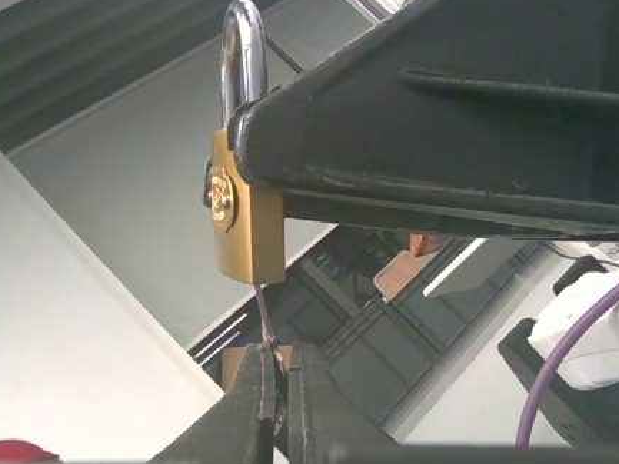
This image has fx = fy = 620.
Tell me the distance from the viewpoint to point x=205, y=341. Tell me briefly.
The depth is 2.45m.
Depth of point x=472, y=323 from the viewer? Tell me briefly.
Approximately 2.47m.
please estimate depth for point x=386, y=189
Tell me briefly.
The camera is 0.12m from point x=386, y=189.
